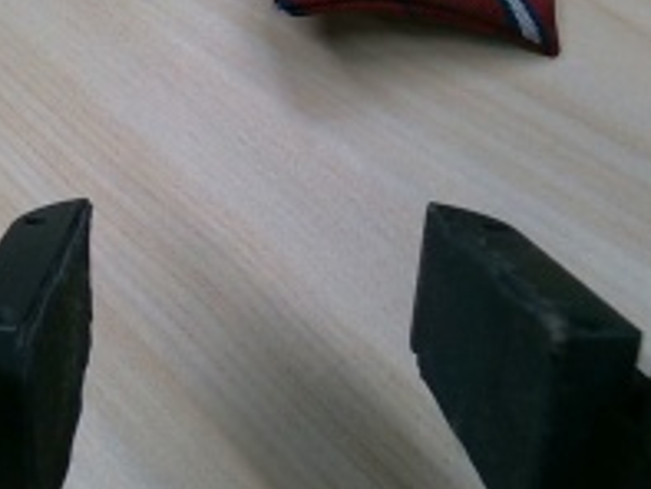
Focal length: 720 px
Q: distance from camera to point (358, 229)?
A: From the viewpoint of this photo, point (358, 229) is 14.6 centimeters away.
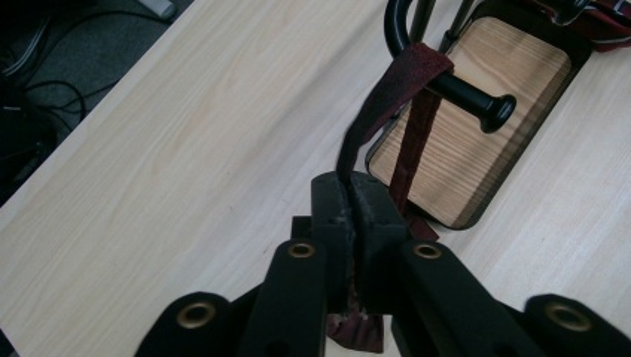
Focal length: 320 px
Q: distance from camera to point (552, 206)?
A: From the viewpoint of this photo, point (552, 206) is 26.4 centimeters away.
